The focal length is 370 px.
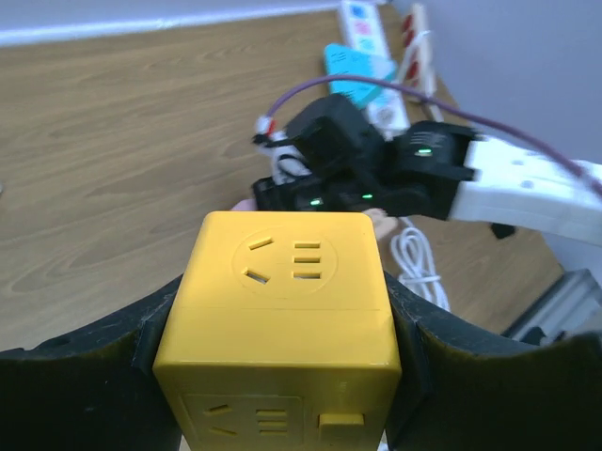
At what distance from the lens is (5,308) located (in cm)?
38.4

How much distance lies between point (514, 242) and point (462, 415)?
2.552 ft

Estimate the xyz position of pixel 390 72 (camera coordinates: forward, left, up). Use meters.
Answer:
(0.631, -0.150, 0.272)

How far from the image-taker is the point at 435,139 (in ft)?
1.05

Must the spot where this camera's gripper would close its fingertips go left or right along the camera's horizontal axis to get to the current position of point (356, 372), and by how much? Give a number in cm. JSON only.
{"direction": "right", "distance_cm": 1.8}

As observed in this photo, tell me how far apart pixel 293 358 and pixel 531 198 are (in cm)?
28.5

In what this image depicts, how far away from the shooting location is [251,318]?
9.6cm

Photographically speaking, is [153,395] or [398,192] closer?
[153,395]

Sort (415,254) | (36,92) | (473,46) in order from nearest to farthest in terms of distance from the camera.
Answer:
(36,92) → (415,254) → (473,46)

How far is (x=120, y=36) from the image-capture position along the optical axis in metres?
0.55

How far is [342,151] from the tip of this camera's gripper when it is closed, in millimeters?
210

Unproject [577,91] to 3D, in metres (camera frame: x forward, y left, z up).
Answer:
(0.650, -0.488, 0.249)

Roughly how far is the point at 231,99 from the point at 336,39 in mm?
285

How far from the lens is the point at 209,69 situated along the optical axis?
0.59 meters

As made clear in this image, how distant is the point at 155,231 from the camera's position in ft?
1.54

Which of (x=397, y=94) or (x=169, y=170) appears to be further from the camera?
(x=397, y=94)

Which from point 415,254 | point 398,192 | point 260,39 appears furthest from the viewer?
point 260,39

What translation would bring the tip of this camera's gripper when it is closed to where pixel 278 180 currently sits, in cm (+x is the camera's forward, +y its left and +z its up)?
(27.3, 2.3, 7.3)

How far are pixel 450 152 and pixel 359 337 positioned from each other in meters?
0.27

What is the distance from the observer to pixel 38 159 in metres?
0.44

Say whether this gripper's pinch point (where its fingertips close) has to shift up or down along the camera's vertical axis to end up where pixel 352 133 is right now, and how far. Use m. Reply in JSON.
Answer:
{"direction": "up", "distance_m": 0.103}

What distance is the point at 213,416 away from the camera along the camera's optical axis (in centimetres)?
10.0

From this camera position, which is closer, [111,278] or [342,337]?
[342,337]

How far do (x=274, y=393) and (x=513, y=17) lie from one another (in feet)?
2.77

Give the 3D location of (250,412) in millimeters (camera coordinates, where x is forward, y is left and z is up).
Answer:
(98, 14, -49)

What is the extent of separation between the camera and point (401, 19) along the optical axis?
0.84 metres

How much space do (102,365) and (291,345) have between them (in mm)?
41
